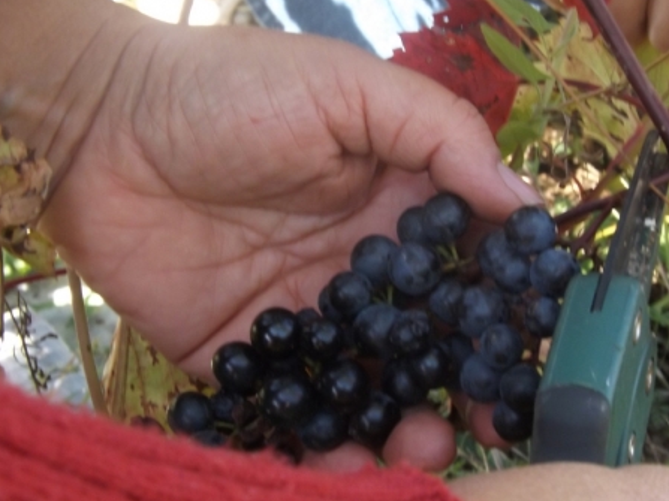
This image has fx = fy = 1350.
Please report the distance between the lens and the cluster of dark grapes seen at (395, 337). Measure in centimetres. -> 35.7 cm
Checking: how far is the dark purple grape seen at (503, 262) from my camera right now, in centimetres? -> 35.4 cm
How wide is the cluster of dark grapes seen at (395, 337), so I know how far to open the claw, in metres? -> 0.067 m
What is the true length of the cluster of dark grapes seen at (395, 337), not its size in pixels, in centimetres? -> 11.8 cm
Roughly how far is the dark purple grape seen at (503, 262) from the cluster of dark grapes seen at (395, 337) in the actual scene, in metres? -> 0.035 m
